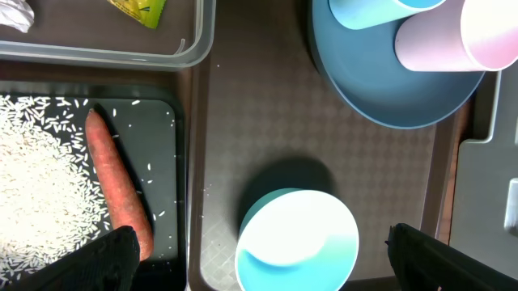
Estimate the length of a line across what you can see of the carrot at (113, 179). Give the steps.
Real size ≈ 13.1 cm
Edge pixels: (88, 115), (144, 259)
Size in the image = sqrt((144 - 88)^2 + (259 - 115)^2) = 155 px
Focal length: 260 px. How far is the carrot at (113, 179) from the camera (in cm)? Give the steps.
Distance = focal length * real size / size in the image = 260 * 13.1 / 155 = 22.0 cm
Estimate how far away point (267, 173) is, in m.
0.267
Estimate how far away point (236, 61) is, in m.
0.245
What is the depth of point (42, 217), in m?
0.220
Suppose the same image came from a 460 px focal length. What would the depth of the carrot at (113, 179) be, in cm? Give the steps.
Distance = focal length * real size / size in the image = 460 * 13.1 / 155 = 38.9 cm
